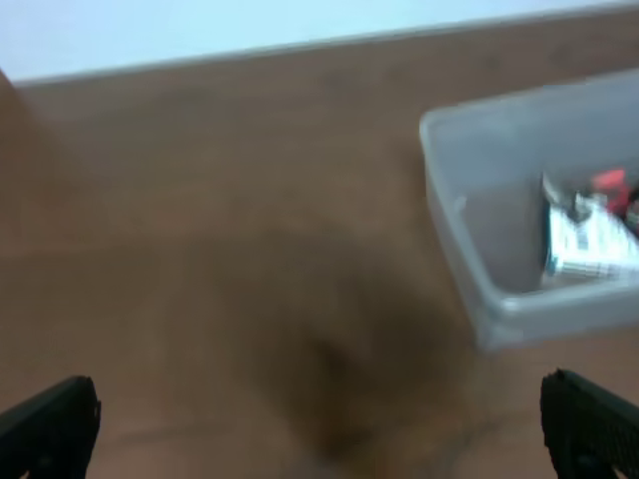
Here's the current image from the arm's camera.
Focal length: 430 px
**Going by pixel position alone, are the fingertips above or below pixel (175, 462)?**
above

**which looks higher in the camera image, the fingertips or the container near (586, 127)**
the container near (586, 127)

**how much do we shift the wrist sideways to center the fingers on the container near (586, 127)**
right: 8.9 in

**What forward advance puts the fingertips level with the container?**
12.7 in

